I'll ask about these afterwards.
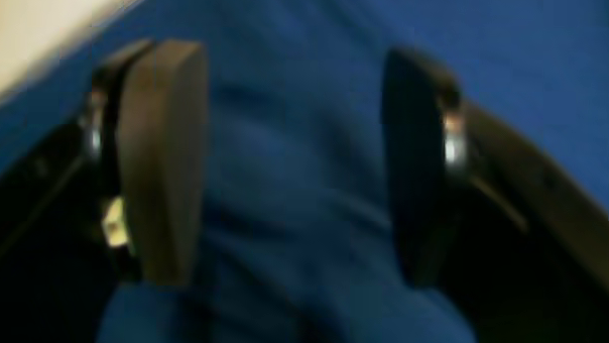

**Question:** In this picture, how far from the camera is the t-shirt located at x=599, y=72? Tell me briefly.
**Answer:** The z-distance from the camera to the t-shirt located at x=599, y=72 is 26.5 cm.

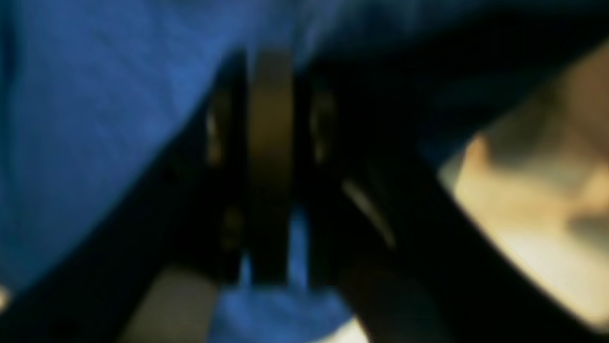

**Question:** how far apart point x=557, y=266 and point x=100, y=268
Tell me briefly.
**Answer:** Measured point to point, point x=557, y=266 and point x=100, y=268 are 14.7 cm apart.

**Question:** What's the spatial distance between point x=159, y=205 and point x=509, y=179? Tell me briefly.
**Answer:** From point x=159, y=205 to point x=509, y=179 it is 10.9 cm.

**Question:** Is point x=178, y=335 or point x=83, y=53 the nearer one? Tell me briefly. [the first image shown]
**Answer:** Depth-wise, of point x=178, y=335 and point x=83, y=53, the nearer is point x=178, y=335.

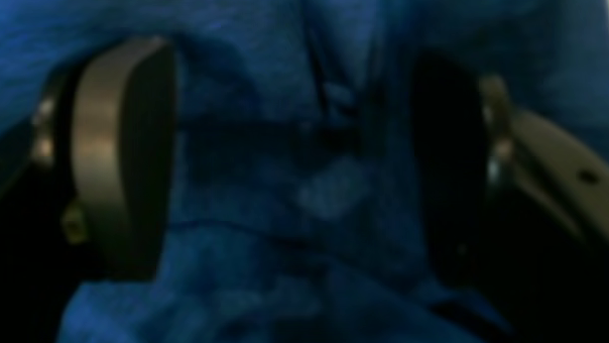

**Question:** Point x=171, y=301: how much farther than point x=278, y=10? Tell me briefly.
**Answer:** The distance from the camera to point x=171, y=301 exceeds that to point x=278, y=10 by 4.2 cm.

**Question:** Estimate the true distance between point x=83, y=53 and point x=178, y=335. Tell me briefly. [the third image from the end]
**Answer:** The segment joining point x=83, y=53 and point x=178, y=335 has a length of 18.2 cm.

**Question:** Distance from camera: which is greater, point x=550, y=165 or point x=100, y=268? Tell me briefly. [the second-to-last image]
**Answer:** Looking at point x=550, y=165 and point x=100, y=268, the one further back is point x=550, y=165.

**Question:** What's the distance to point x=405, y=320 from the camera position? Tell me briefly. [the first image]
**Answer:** The camera is separated from point x=405, y=320 by 24.9 cm.

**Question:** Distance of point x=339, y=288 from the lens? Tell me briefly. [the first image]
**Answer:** The distance from the camera to point x=339, y=288 is 25.9 cm.

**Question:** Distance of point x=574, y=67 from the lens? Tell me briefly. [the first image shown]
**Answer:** Point x=574, y=67 is at a depth of 26.8 cm.

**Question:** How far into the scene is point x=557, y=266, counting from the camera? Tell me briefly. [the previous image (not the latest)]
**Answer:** The camera sees point x=557, y=266 at a depth of 17.2 cm.

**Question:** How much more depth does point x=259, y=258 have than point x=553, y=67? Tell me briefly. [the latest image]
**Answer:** The depth of point x=259, y=258 exceeds that of point x=553, y=67 by 2.8 cm.

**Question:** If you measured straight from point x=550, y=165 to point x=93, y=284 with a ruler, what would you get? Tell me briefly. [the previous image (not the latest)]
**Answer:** Taking depth into account, point x=550, y=165 and point x=93, y=284 are 12.2 cm apart.

